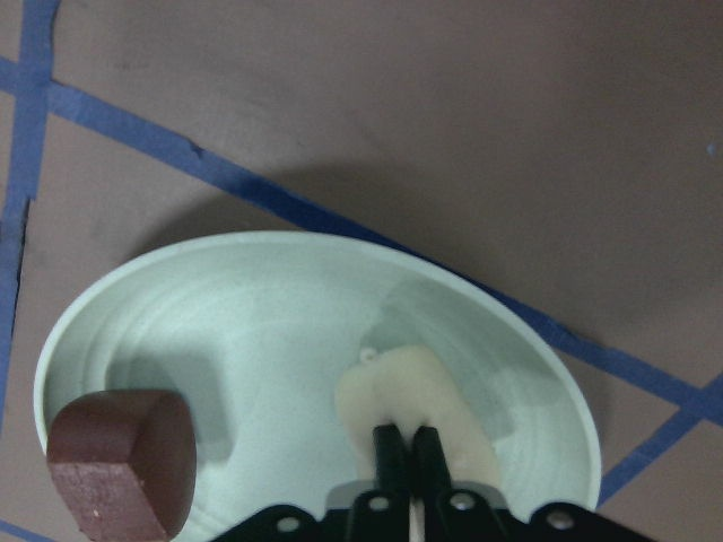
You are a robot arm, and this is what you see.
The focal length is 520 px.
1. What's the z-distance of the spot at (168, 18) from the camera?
14.1 centimetres.
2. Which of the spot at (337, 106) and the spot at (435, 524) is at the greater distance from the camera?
The spot at (337, 106).
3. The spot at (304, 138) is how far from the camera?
15.2 centimetres.
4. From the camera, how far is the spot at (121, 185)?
16.6 centimetres.
